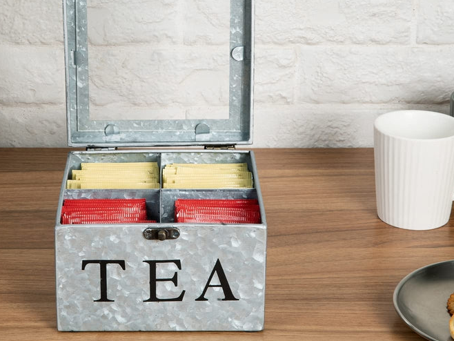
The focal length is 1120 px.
Operator: Need depth of the galvanized metal tea box @ [163, 119] from the camera. Measure in mm. Just the number.
Robot: 991
Operator: The red tea bag packet @ [103, 211] or the point at [361, 197]: which one is nearer the camera?
Robot: red tea bag packet @ [103, 211]
Operator: What distance separates the yellow tea bag packet @ [207, 175] from the white ceramic mug @ [421, 167], in mm? Just the number.
Robot: 185
Operator: I'm trying to tell which is farther from the camera, the white ceramic mug @ [421, 167] or the point at [90, 266].
Robot: white ceramic mug @ [421, 167]
Operator: How far from the camera would you say the yellow tea bag packet @ [207, 175] is, in mm? Just the number.
Robot: 941
Operator: Tell me the distance between the camera and the point at [329, 219]. Measure in mm. Just the number.
Robot: 1008
Operator: Camera distance of the point at [81, 128], in mm? Just the number.
Robot: 967
